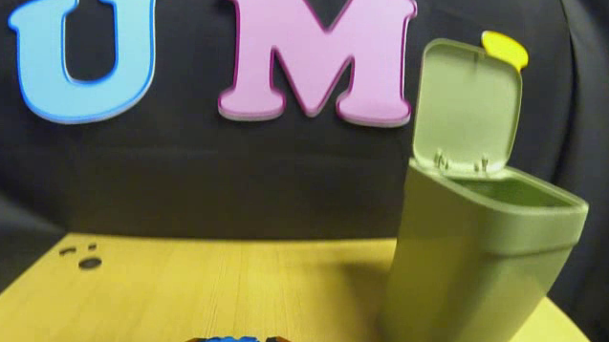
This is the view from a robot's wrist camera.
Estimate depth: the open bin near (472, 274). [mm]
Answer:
Approx. 246 millimeters
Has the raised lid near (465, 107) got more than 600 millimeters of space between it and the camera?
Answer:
No
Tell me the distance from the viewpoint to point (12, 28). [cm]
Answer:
Approx. 32.0 centimeters
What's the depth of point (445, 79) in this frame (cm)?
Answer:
Approx. 37.9 centimeters
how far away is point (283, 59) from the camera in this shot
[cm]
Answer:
Approx. 49.1 centimeters
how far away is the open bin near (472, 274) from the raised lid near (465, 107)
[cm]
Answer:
Approx. 26.9 centimeters
